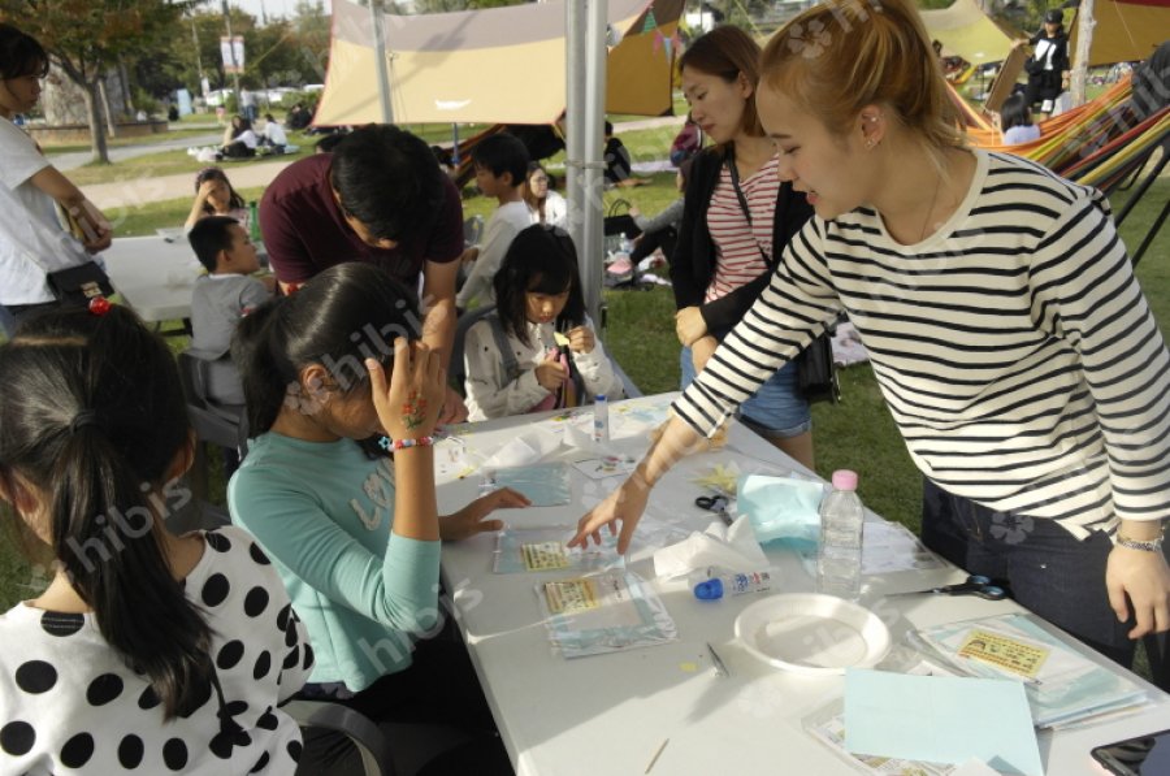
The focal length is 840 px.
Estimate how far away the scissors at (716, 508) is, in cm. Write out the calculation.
Opposite edges: (695, 498), (733, 519)
Real size across the line of sight ≈ 9.0 cm
Size in pixels = sqrt((733 - 695)^2 + (519 - 498)^2) = 43 px
Depth = focal length * real size / size in pixels = 840 * 9.0 / 43 = 175.8 cm
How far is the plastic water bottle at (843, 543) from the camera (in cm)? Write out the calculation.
Opposite edges: (843, 469), (838, 597)
Real size across the line of sight ≈ 21.8 cm
Size in pixels = sqrt((843 - 838)^2 + (597 - 469)^2) = 128 px
Depth = focal length * real size / size in pixels = 840 * 21.8 / 128 = 143.1 cm
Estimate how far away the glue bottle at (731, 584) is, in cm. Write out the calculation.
Opposite edges: (691, 589), (770, 576)
Real size across the line of sight ≈ 13.4 cm
Size in pixels = sqrt((770 - 691)^2 + (589 - 576)^2) = 80 px
Depth = focal length * real size / size in pixels = 840 * 13.4 / 80 = 140.7 cm
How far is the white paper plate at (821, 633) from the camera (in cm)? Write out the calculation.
Opposite edges: (733, 631), (889, 632)
Real size across the line of sight ≈ 23.7 cm
Size in pixels = sqrt((889 - 733)^2 + (632 - 631)^2) = 156 px
Depth = focal length * real size / size in pixels = 840 * 23.7 / 156 = 127.6 cm
